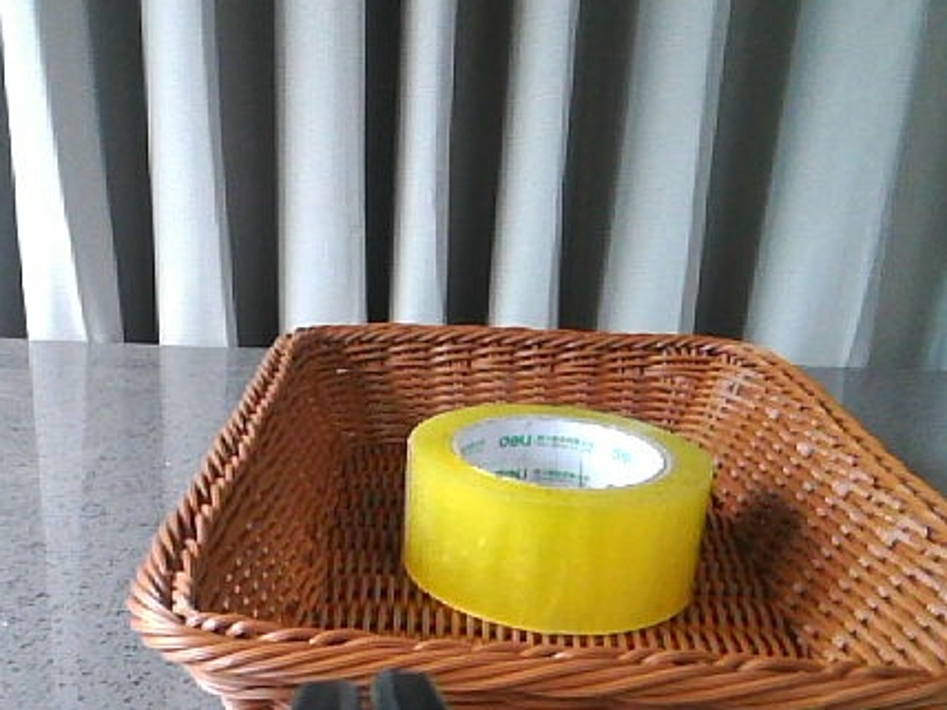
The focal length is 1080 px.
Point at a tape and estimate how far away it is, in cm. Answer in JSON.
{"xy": [552, 523], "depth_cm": 36.0}
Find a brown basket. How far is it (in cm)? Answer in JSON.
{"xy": [861, 644], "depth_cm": 34.6}
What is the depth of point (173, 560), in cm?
30.1
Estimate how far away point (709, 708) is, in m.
0.247
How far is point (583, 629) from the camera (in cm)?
37.4
